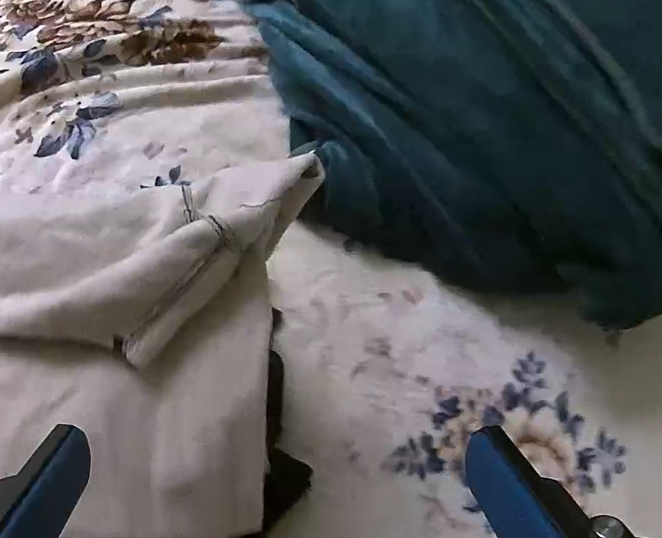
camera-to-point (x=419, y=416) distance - 39.6 centimetres
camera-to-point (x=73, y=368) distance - 19.9 centimetres
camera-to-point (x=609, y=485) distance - 39.8 centimetres
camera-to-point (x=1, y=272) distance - 19.6 centimetres
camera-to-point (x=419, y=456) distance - 37.6 centimetres
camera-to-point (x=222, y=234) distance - 21.7 centimetres
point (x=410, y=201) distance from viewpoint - 45.5 centimetres
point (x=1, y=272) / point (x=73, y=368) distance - 6.7 centimetres
